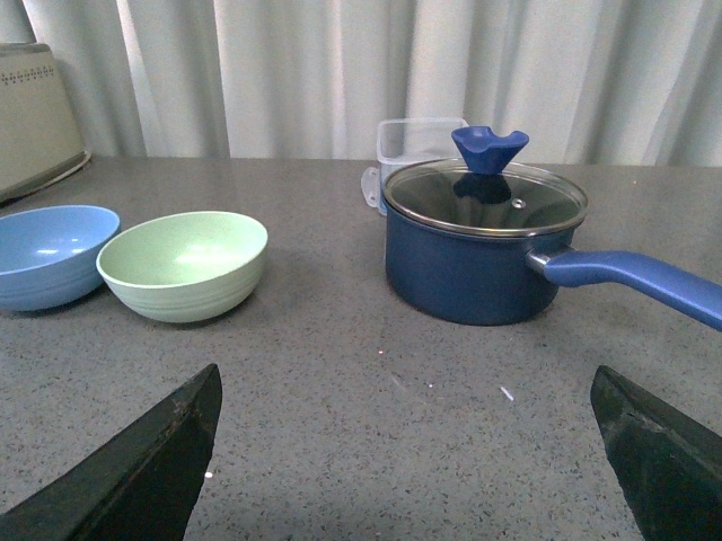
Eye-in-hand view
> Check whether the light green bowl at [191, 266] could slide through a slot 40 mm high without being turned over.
no
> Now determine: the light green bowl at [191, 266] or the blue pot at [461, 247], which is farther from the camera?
the light green bowl
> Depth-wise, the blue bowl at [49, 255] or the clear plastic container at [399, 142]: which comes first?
the blue bowl
